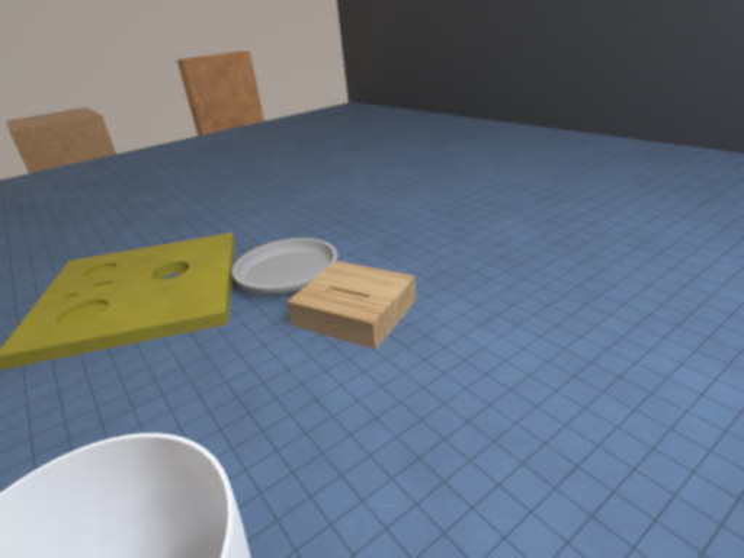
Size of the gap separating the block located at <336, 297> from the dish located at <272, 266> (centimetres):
0.8
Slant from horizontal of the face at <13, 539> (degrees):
87
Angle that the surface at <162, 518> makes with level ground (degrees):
84
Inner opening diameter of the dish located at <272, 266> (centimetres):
9.0
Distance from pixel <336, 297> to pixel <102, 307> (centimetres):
21.3
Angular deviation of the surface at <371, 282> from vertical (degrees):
90
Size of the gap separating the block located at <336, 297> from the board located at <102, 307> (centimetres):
5.4
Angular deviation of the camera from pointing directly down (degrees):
60
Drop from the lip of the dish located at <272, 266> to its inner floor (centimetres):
1.1
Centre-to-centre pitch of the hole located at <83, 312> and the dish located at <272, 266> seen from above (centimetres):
17.3
